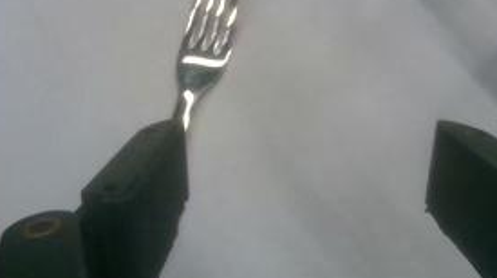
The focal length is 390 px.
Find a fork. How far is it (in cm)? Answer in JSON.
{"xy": [205, 49], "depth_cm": 19.3}
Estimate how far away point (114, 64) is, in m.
0.192
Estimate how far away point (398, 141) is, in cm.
18.1
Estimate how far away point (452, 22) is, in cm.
19.6
